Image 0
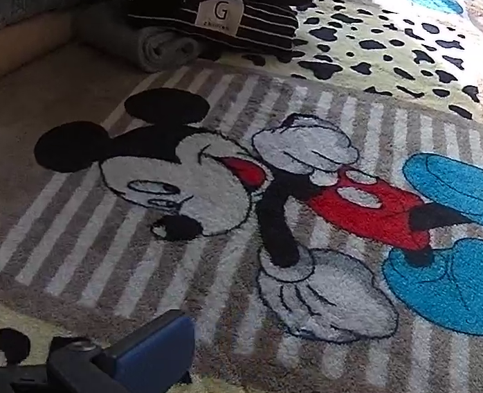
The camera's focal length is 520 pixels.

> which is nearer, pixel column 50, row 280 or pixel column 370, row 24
Pixel column 50, row 280.
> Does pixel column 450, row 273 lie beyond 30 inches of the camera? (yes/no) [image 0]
No.
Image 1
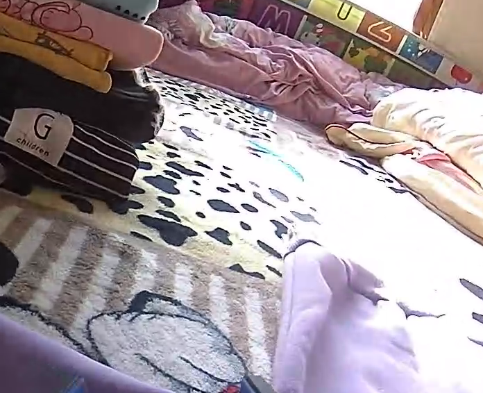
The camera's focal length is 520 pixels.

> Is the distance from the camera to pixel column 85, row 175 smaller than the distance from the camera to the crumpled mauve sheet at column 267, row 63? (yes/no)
Yes.
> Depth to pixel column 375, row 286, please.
16.2 inches.
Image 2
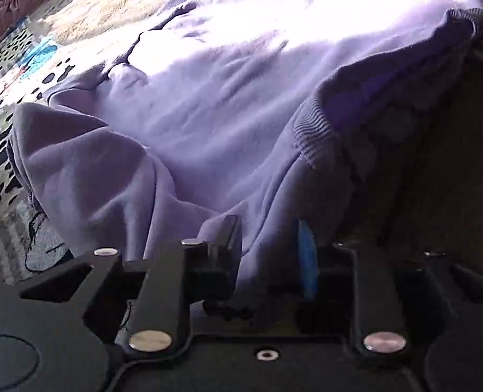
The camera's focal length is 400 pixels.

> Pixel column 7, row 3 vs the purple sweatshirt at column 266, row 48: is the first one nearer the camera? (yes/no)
No.
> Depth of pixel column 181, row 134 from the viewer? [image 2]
12.9 inches.
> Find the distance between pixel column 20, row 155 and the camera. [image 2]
10.5 inches.
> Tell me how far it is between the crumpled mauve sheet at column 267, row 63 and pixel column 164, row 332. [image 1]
47.2 inches.
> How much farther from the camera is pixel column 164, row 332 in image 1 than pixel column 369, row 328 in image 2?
7.6 inches.
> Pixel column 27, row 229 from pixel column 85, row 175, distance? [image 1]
3.3 inches.
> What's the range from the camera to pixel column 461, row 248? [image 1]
31.0 inches.
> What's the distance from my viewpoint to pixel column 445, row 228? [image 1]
34.0 inches.
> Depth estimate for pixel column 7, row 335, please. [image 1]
7.0 inches.
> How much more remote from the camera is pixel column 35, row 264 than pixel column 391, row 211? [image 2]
3.9 inches.
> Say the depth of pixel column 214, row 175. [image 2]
11.2 inches.
